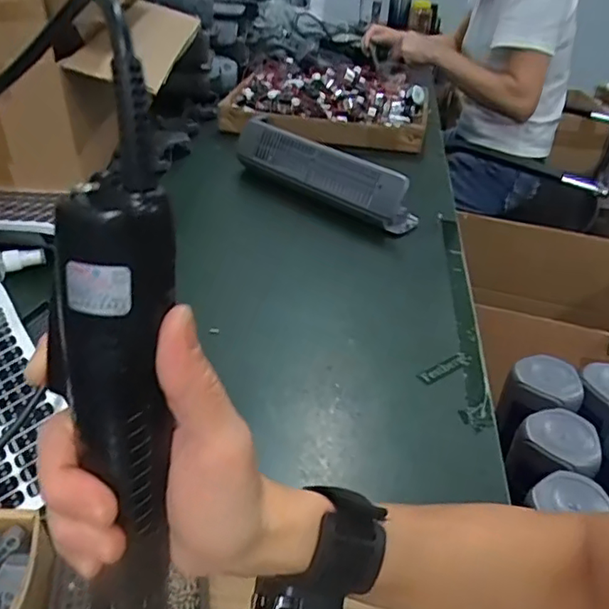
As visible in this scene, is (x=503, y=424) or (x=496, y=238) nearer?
(x=503, y=424)

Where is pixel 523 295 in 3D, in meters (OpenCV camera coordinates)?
(0.493, -0.020, 1.269)

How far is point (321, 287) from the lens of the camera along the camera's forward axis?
0.617 meters

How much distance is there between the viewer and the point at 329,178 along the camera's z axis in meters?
0.773

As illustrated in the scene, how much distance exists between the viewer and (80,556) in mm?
218

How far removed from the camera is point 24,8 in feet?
2.064

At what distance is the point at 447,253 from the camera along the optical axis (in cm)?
70.2

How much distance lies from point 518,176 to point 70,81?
1.044 meters

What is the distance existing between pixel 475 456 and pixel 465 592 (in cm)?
17.4

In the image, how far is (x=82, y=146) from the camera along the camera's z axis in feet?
2.341

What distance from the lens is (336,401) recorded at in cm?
48.7

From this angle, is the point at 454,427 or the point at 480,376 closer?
the point at 454,427

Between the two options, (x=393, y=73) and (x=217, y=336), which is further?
(x=393, y=73)

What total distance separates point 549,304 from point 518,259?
0.147 meters

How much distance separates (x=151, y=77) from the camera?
107.3 centimetres

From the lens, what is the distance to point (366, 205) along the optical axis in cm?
74.3

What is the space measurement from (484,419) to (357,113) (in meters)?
0.681

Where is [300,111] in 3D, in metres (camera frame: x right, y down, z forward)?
(-0.007, -0.345, 1.002)

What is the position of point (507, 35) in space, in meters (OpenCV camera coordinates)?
(0.508, -0.672, 1.403)

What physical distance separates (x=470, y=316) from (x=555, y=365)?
16.2 cm

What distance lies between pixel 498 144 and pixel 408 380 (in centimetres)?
114.6

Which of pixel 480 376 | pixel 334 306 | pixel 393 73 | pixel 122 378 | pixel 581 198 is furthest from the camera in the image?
pixel 581 198

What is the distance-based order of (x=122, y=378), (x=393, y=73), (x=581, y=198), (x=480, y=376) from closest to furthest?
1. (x=122, y=378)
2. (x=480, y=376)
3. (x=393, y=73)
4. (x=581, y=198)
